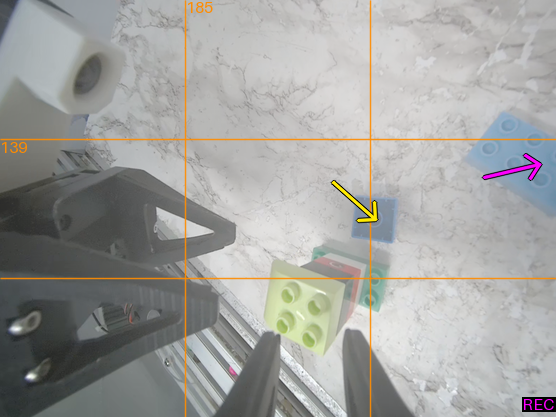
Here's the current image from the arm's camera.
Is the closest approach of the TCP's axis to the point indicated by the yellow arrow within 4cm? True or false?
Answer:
False
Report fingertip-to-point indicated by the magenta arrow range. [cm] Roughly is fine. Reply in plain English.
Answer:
Right now, the point indicated by the magenta arrow is 17cm from the gripper tips.
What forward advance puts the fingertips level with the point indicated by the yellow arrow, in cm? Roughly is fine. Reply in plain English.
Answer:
Along the gripper's pointing direction, the point indicated by the yellow arrow lies ahead of the fingertips by 10cm.
